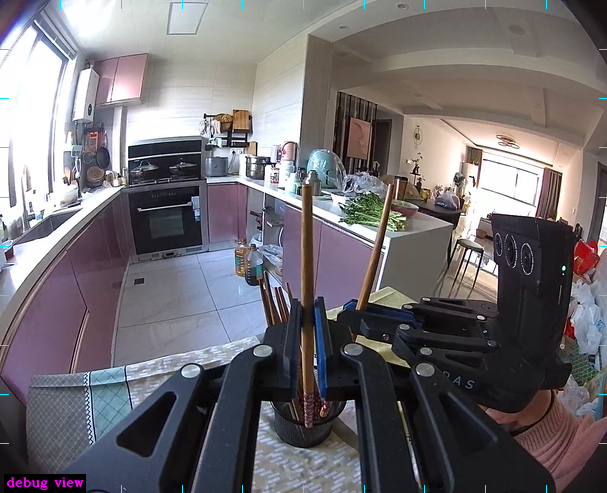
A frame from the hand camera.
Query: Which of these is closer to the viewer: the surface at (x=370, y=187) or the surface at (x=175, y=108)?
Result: surface at (x=370, y=187)
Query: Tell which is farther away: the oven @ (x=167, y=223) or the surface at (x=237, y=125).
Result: surface at (x=237, y=125)
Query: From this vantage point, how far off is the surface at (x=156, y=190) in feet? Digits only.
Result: 6.0
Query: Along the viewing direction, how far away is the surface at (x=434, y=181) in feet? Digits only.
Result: 16.3
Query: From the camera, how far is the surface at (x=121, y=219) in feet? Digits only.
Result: 5.5
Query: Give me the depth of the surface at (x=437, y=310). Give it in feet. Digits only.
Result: 0.5
